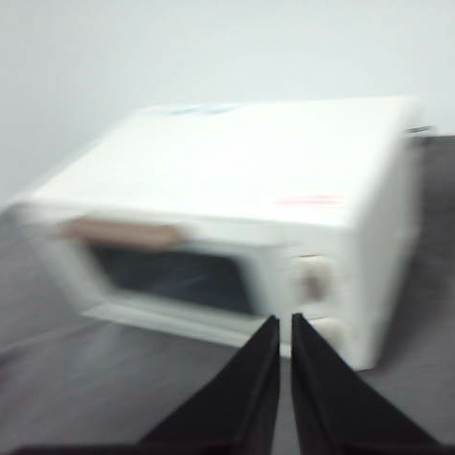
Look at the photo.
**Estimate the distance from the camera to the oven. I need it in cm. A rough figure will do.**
33 cm

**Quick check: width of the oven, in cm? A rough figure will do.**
27 cm

